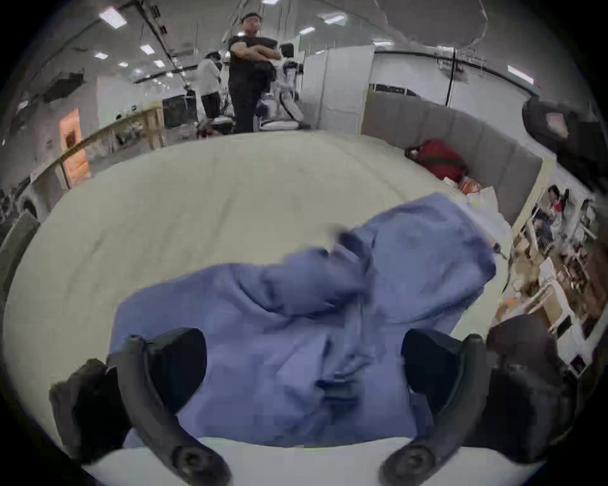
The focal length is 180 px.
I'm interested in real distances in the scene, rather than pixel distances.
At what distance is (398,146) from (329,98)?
2555mm

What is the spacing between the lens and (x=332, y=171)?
42.3 centimetres

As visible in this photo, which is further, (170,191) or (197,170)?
(197,170)

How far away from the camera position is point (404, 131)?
803mm

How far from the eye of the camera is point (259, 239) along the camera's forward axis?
0.22 m

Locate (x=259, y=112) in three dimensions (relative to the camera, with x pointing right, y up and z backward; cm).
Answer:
(-75.8, 221.4, -245.4)

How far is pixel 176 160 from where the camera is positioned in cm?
45.3

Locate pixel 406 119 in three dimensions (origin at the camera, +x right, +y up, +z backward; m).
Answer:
(0.583, 0.707, -0.755)

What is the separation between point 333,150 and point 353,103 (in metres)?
2.50

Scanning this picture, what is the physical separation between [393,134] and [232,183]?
103.0 centimetres

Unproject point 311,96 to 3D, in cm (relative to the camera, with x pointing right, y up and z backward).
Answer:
(13.8, 293.8, -279.5)

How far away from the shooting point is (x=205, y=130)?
8.112ft

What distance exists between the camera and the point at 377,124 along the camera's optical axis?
95.3cm

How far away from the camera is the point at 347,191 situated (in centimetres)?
34.7

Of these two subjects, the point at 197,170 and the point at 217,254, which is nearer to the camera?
the point at 217,254

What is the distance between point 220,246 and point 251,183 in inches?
7.08

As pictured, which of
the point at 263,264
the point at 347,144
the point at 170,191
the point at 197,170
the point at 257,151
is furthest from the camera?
the point at 347,144

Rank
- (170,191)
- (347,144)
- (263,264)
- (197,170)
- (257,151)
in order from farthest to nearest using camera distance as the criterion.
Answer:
(347,144)
(257,151)
(197,170)
(170,191)
(263,264)

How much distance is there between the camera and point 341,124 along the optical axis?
2.57 meters

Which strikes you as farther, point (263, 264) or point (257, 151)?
point (257, 151)

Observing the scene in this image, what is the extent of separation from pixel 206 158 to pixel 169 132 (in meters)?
6.22

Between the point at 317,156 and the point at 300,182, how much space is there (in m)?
0.22

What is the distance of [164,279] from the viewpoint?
15.6cm
